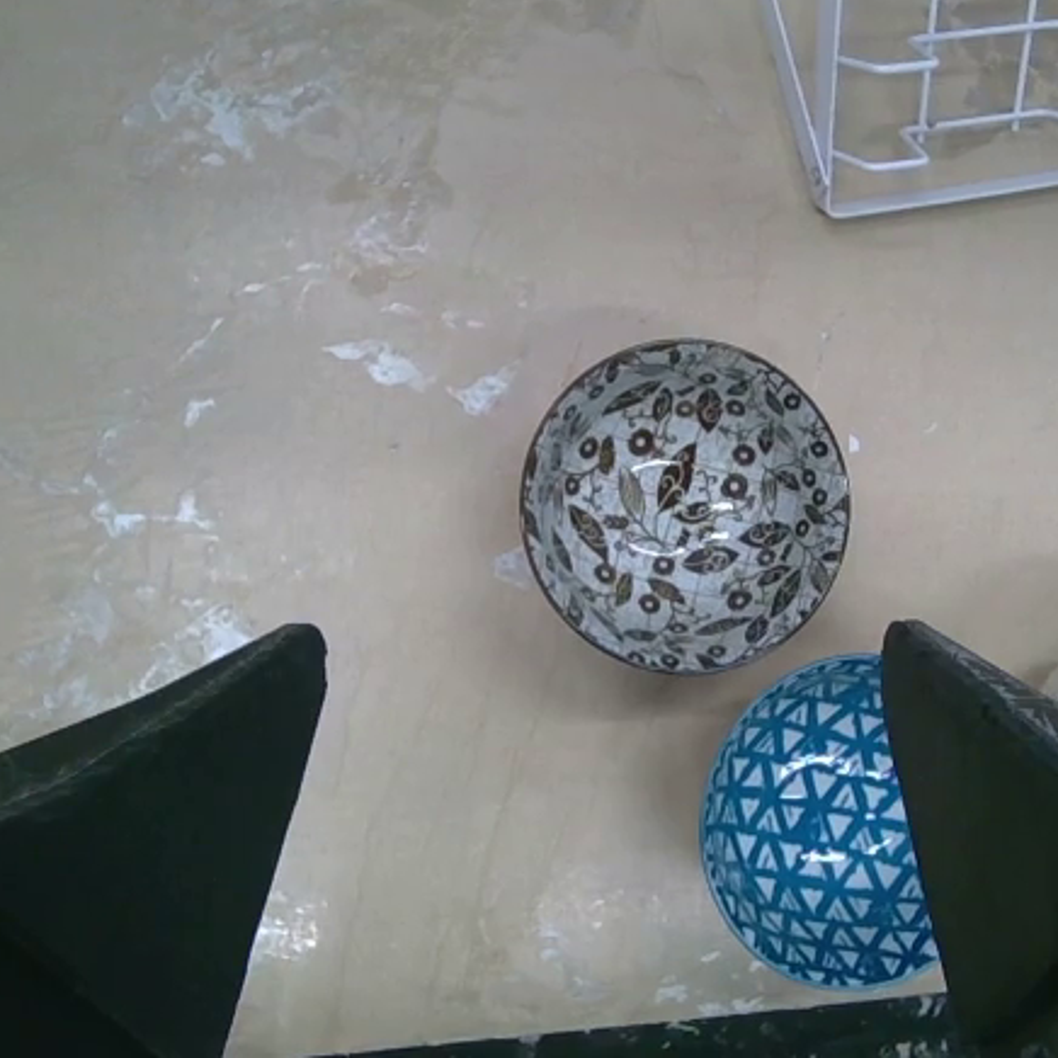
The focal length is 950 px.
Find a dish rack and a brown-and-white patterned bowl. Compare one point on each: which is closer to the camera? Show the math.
Dish rack: at (998, 20), depth ~ 43.8 cm
Brown-and-white patterned bowl: at (685, 488), depth ~ 37.8 cm
Depths: 37.8 < 43.8
Closer to the camera: brown-and-white patterned bowl
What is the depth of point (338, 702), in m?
0.356
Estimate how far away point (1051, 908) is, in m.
0.085
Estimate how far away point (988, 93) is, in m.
0.434
